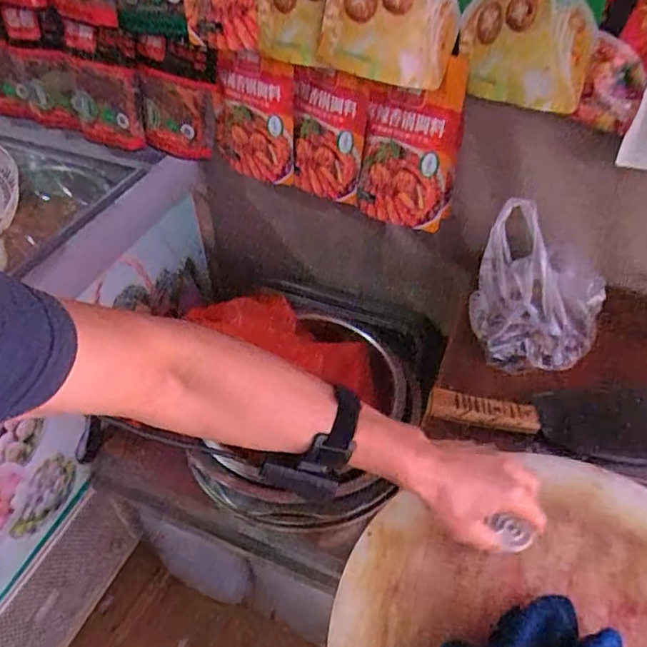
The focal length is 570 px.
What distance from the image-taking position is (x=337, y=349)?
38.20 inches

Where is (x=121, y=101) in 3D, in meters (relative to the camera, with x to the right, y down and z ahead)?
(-0.369, -0.405, 1.046)

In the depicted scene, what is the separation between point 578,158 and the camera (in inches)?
31.25

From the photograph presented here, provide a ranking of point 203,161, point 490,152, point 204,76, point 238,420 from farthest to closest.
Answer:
1. point 203,161
2. point 204,76
3. point 490,152
4. point 238,420

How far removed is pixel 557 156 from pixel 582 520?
501 mm

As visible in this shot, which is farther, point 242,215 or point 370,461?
point 242,215

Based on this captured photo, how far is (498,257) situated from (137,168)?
0.750 m

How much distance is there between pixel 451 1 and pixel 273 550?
0.850m

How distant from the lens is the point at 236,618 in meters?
1.258

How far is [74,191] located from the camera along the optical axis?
125.2 centimetres

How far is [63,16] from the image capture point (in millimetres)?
982

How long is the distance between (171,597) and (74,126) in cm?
102.5

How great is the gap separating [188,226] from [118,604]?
83.9 cm

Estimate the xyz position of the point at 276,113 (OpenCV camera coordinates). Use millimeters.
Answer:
(-80, -355, 971)

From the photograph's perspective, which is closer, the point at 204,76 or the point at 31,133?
the point at 204,76

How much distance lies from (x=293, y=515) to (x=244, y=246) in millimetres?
567

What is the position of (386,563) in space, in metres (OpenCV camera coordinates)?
(0.062, 0.234, 0.560)

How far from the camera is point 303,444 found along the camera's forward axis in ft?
1.525

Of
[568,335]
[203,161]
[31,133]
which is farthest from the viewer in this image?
[31,133]

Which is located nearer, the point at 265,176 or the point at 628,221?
the point at 628,221

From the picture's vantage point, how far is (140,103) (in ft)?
3.427

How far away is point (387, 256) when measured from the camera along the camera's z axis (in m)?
1.035

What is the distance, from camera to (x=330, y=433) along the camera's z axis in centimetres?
46.9
